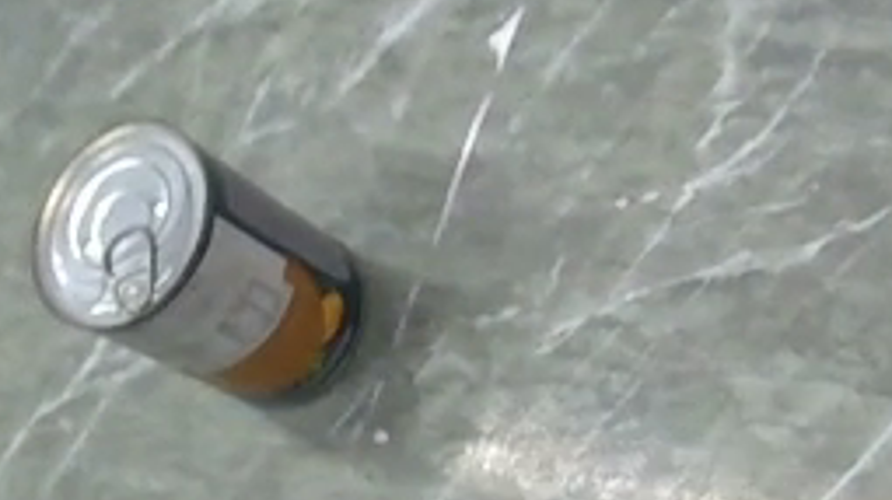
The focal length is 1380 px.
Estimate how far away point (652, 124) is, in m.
0.488
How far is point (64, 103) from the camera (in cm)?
64.5
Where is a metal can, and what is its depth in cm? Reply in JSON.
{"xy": [169, 256], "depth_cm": 44.4}
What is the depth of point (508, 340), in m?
0.497
